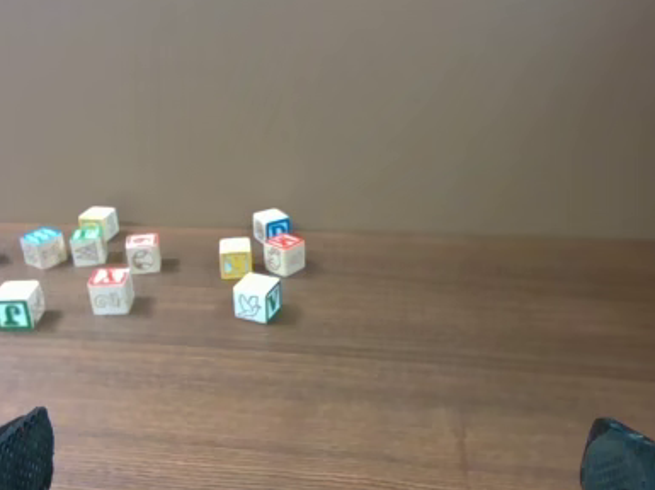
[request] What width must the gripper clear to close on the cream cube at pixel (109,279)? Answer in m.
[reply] I'd put it at 0.037 m.
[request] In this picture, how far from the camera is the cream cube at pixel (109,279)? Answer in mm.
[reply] Maybe 473 mm.
